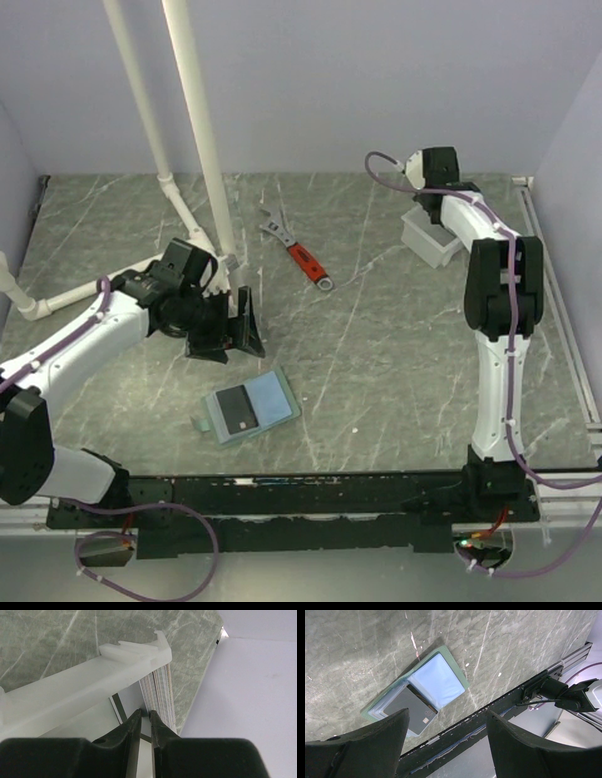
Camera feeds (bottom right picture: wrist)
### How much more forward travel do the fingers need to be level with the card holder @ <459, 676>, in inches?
4.3in

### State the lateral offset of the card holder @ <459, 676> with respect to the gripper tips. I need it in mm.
16mm to the right

